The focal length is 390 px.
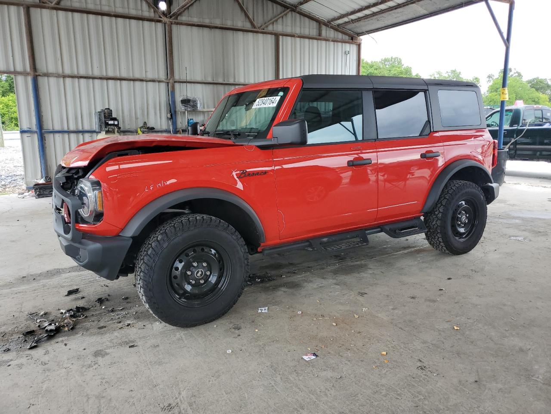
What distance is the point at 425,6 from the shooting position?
1040 centimetres

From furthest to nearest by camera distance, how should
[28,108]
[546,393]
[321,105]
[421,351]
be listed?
[28,108]
[321,105]
[421,351]
[546,393]

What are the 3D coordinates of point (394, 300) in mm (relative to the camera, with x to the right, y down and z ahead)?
(1022, 801, 3373)

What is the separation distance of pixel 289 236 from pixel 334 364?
1.17 metres

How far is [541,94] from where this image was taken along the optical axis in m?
43.9

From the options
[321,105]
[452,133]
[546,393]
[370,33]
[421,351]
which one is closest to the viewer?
[546,393]

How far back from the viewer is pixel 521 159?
37.6ft

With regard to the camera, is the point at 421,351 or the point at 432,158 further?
the point at 432,158

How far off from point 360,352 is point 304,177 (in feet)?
4.57

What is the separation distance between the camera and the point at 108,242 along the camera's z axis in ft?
8.61

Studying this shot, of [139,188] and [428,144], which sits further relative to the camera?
[428,144]

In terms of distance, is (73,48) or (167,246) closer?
(167,246)

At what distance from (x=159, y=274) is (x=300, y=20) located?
12.1 metres

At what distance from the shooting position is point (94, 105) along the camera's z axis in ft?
33.4

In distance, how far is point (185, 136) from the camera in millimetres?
3137

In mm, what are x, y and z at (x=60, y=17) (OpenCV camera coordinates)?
(-5189, -4555, 9516)

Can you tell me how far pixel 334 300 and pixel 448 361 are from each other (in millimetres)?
1077

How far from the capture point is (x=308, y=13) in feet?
41.7

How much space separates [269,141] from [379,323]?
63.5 inches

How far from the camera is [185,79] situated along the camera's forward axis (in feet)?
37.0

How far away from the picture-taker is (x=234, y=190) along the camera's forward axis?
2955 mm

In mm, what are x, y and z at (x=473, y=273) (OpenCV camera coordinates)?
(1994, 670, 3975)

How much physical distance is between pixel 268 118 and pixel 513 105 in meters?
11.8
